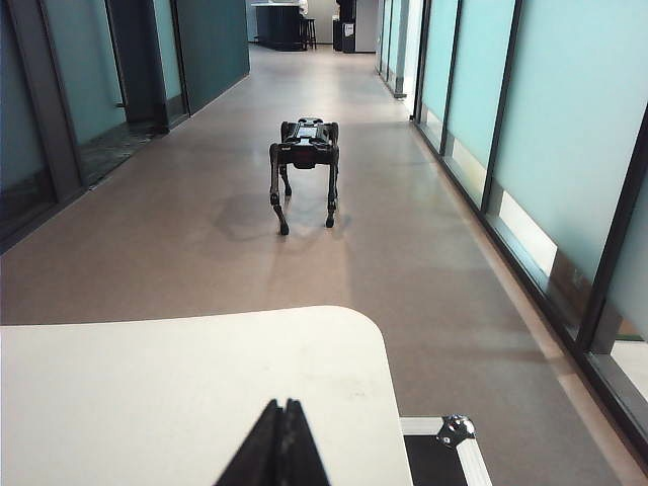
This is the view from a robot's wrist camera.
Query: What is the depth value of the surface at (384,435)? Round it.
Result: The surface at (384,435) sits about 30 centimeters away.
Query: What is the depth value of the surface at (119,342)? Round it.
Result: The surface at (119,342) sits about 38 centimeters away.
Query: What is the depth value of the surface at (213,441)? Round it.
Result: The surface at (213,441) sits about 29 centimeters away.
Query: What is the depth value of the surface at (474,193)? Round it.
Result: The surface at (474,193) sits about 247 centimeters away.
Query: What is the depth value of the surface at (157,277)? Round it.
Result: The surface at (157,277) sits about 181 centimeters away.
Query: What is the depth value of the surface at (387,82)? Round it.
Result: The surface at (387,82) sits about 555 centimeters away.
